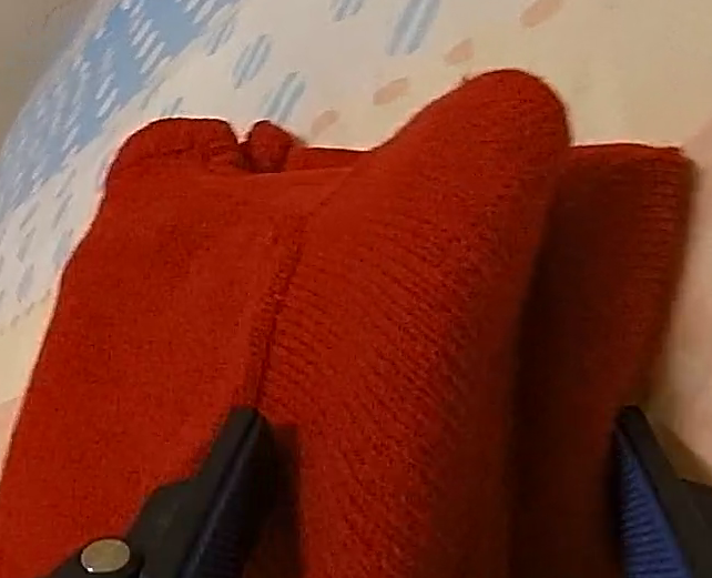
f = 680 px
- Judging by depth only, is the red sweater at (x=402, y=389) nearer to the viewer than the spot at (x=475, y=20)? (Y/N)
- Y
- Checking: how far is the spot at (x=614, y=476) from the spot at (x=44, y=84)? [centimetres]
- The distance is about 123cm.
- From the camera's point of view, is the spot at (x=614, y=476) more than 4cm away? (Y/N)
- Y
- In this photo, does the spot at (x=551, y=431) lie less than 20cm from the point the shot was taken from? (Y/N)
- Y
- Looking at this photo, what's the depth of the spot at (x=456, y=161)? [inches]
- It's roughly 4in from the lens.
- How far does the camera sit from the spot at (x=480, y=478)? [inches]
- Maybe 4in.
